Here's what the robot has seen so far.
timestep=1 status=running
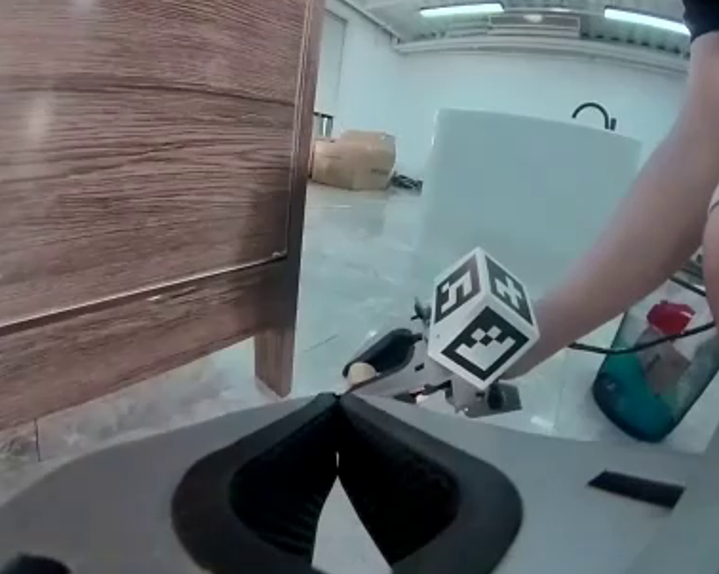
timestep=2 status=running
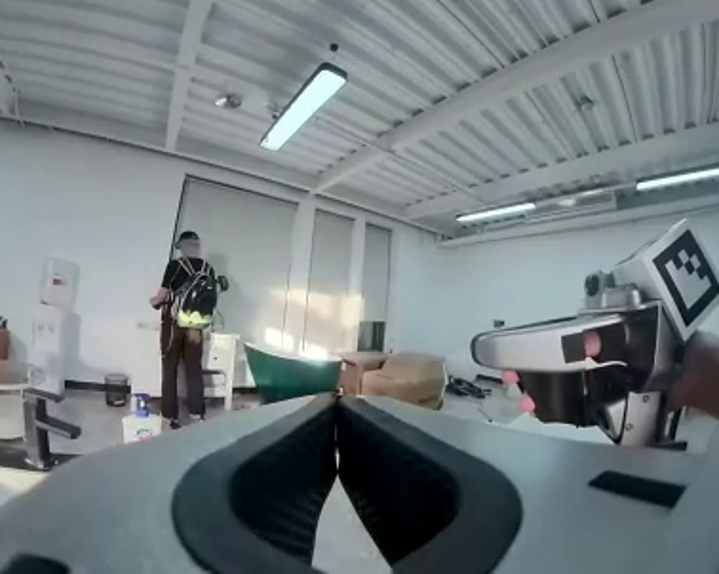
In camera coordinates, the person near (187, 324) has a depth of 2.20 m.
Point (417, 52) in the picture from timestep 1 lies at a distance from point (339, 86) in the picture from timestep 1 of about 1.71 m.
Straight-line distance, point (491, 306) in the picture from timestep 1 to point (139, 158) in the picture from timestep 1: 0.27 m.
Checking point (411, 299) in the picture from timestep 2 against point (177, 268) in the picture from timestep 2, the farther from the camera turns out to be point (411, 299) in the picture from timestep 2.
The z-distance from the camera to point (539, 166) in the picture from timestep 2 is 3.00 m.
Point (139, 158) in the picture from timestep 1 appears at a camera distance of 0.15 m.
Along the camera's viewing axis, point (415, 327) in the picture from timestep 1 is 0.30 m out.
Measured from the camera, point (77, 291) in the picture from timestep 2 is 2.14 m away.
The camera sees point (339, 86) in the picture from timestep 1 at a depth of 3.88 m.
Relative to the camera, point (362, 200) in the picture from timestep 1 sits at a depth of 2.30 m.
